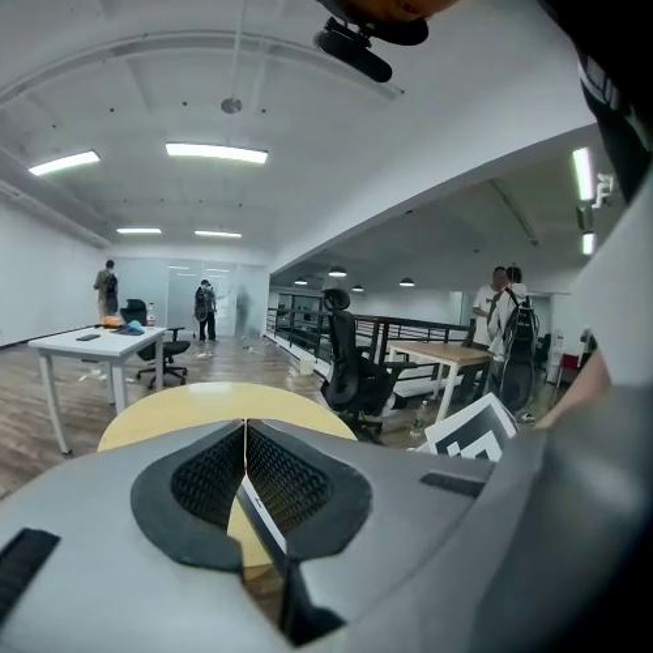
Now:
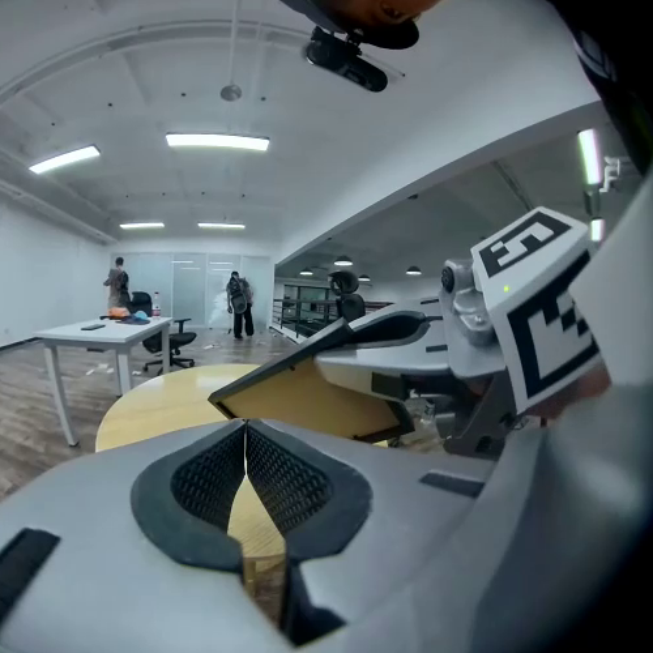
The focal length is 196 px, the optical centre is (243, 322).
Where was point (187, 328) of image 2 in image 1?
[181, 336]
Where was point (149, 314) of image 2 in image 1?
[144, 323]
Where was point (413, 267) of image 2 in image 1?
[406, 278]
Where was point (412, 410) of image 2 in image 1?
[401, 423]
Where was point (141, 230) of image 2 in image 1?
[138, 235]
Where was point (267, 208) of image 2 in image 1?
[263, 218]
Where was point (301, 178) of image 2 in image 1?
[298, 189]
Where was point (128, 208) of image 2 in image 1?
[126, 212]
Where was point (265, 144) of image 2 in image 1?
[264, 157]
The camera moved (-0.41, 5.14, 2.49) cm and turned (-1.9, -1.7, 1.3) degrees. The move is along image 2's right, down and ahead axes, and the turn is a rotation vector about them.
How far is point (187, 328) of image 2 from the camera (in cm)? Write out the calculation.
In image 1: (181, 336)
Lens distortion: small
Corrected for the turn = (181, 336) rotated by (1.9, 1.7, -1.3) degrees = (188, 331)
Disparity in y = 331 - 328 = 3 px, too small to triangulate
Estimated depth ~ 575.0 cm
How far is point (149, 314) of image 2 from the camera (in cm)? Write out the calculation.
In image 1: (144, 323)
Lens distortion: small
Corrected for the turn = (144, 323) rotated by (1.9, 1.7, -1.3) degrees = (151, 319)
Disparity in y = 319 - 314 = 5 px, too small to triangulate
Estimated depth ~ 253.9 cm
